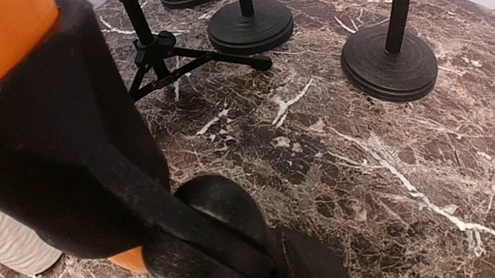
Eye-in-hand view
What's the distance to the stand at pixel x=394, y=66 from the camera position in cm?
25.8
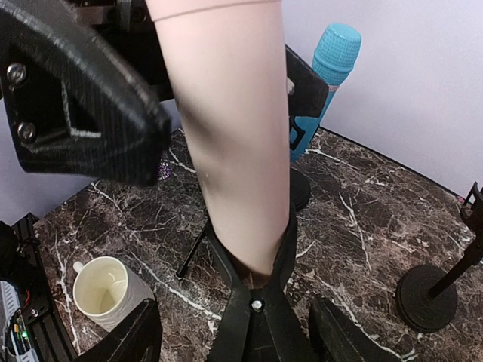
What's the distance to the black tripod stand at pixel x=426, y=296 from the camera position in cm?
28.2
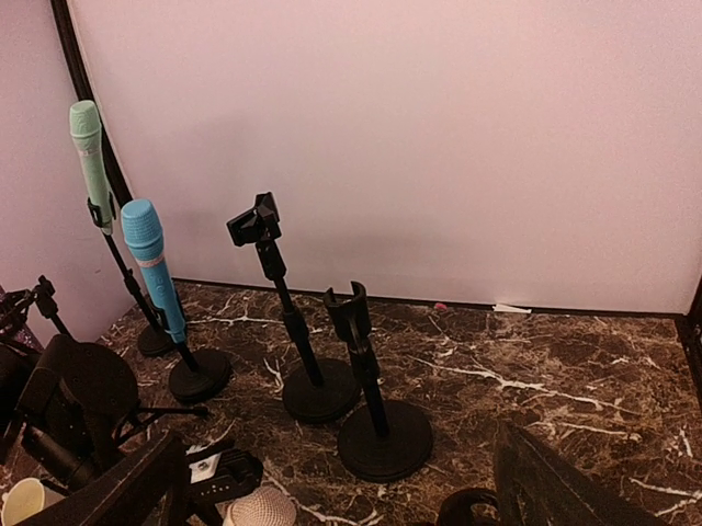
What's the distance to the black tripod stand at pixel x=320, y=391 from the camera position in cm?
48.1
